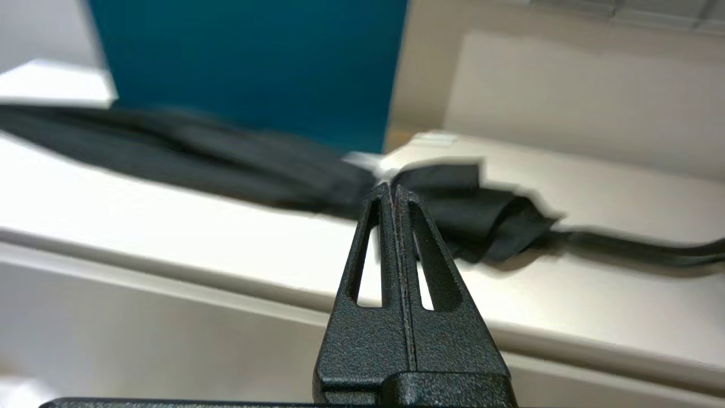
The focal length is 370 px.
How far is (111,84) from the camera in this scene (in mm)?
402

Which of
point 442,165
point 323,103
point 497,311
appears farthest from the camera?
point 323,103

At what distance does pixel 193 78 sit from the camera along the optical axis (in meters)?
0.394

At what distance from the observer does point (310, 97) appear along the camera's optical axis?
401mm

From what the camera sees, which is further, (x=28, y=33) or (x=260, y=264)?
(x=28, y=33)

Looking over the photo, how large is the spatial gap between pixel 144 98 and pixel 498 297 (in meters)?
0.423

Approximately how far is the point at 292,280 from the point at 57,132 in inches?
12.10

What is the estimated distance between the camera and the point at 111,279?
337mm

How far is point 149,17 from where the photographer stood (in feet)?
1.160

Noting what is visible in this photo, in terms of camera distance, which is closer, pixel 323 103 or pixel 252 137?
pixel 252 137

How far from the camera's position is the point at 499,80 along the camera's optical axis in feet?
1.544

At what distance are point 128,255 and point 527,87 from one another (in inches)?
18.91

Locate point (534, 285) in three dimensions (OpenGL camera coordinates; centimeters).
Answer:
(14.9, -6.7, -32.0)

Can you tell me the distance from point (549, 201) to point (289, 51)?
32.2 centimetres

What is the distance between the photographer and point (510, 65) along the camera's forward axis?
45.6 cm

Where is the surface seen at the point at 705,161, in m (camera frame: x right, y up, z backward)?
(0.458, 0.064, -0.488)

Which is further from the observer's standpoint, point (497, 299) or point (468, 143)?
point (468, 143)

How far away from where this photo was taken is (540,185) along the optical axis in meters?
0.432

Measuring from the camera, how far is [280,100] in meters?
0.405

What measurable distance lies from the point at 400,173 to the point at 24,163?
1.250 feet

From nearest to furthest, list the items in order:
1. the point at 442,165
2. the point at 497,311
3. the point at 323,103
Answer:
the point at 497,311, the point at 442,165, the point at 323,103

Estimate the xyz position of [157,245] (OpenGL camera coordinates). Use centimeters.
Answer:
(-17.6, -3.1, -31.5)

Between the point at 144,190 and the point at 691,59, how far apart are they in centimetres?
61.1
